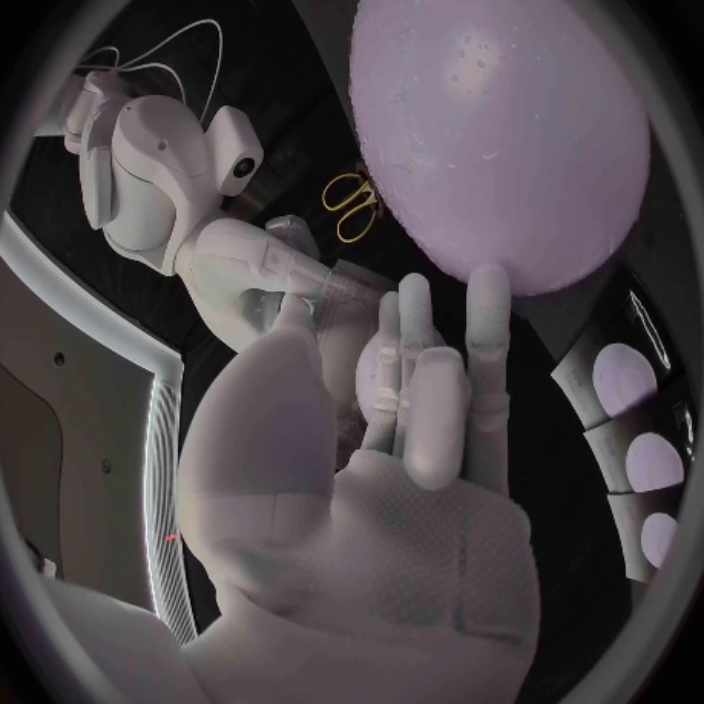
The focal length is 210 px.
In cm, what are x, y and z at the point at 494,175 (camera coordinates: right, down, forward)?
(4.4, -4.3, 4.7)

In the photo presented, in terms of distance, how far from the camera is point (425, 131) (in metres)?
0.051

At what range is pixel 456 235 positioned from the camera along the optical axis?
0.242 ft

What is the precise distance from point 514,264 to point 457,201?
0.031m

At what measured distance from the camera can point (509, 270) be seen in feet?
0.234

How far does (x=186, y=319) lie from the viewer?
4.013ft

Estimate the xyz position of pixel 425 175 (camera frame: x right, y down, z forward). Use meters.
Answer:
(0.027, -0.051, 0.063)

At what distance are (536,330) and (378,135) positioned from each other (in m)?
0.284

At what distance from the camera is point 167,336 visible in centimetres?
123.8

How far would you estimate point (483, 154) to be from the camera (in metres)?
0.044

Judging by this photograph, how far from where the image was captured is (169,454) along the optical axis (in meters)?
0.999

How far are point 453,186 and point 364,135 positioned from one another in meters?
0.050

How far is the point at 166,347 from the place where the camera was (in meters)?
1.239

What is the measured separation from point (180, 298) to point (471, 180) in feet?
5.257

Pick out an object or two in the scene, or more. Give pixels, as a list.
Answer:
- face mask (339,289)
- balloon (502,126)
